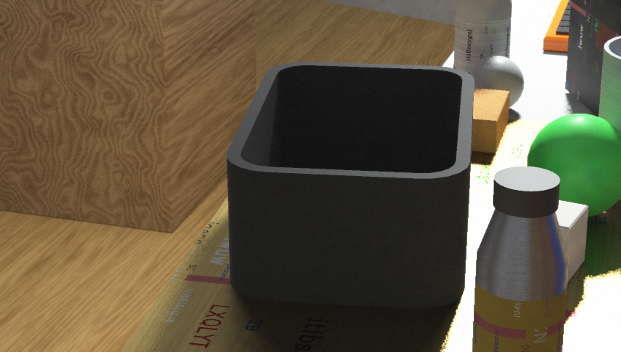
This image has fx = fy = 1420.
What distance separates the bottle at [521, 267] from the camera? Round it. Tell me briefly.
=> I'd estimate 65 centimetres.
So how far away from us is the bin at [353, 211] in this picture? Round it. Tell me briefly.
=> 79 centimetres, roughly.
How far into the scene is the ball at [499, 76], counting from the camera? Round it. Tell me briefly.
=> It's 109 centimetres away.
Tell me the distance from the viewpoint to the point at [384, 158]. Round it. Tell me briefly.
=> About 98 centimetres from the camera.
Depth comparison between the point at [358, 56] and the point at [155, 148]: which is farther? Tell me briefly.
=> The point at [358, 56], by depth.
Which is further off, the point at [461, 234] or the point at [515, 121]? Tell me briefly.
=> Farther: the point at [515, 121]
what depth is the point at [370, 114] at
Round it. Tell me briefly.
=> The camera is 97 centimetres from the point at [370, 114].
